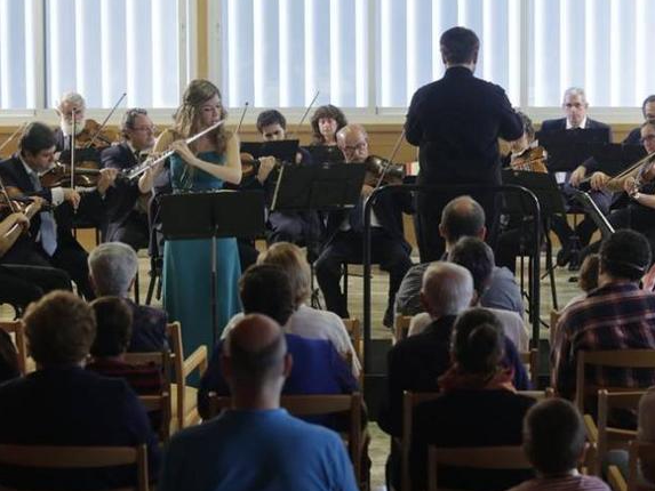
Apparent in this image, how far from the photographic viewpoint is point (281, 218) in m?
9.15

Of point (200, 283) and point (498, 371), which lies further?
point (200, 283)

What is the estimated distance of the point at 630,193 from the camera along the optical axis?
8.80 meters

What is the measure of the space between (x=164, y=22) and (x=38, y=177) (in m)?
4.85

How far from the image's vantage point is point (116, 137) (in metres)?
11.4

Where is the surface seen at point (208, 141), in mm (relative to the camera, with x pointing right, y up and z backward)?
(-546, 481, -7160)

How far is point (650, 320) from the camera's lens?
470cm

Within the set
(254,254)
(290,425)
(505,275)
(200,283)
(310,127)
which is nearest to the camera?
(290,425)

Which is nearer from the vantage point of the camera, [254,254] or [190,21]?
[254,254]

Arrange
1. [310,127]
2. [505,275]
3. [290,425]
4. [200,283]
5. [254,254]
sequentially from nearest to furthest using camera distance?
[290,425] < [505,275] < [200,283] < [254,254] < [310,127]

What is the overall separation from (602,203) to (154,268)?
117 inches

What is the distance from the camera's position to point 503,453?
360cm

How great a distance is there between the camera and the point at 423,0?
12524 millimetres

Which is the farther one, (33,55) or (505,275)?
(33,55)

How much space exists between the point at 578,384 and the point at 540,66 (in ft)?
26.8

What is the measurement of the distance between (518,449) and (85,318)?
3.58ft

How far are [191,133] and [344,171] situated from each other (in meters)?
1.19

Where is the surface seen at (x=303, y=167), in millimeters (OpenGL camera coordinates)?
(-123, 401, -7951)

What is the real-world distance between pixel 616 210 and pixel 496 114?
91.5 inches

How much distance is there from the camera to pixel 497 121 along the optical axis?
22.9ft

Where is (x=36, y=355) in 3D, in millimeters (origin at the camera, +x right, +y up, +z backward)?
(-699, -265, -3752)

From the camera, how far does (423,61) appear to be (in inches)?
495

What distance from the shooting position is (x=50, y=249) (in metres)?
7.93
